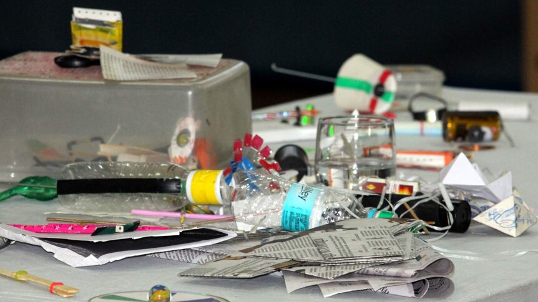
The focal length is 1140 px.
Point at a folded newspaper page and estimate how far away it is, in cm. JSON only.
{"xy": [351, 268], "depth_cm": 91.2}
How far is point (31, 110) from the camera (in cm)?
123.5
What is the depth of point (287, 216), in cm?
102.4
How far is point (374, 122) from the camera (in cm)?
121.0
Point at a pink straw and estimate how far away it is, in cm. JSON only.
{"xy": [178, 215], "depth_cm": 111.0}
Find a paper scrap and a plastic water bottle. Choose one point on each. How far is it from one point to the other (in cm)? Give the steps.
Paper scrap: at (138, 67), depth ≈ 125.8 cm
Plastic water bottle: at (138, 187), depth ≈ 111.7 cm
Offset across the image ≈ 12.9 cm
Depth offset = 125.8 - 111.7 = 14.1 cm
Straight-line distance = √(offset across the image² + depth offset²) = √(12.9² + 14.1²) = 19.1 cm
